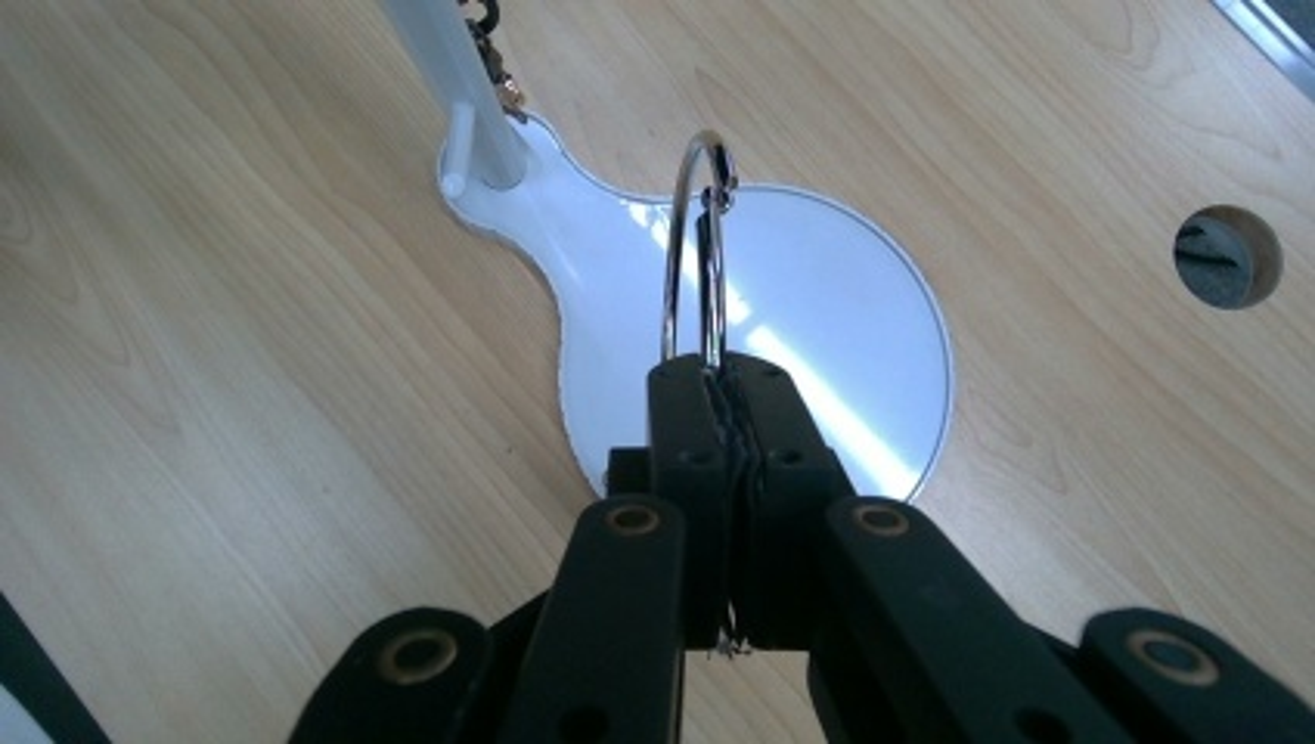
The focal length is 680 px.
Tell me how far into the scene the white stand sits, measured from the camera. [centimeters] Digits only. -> 29.8
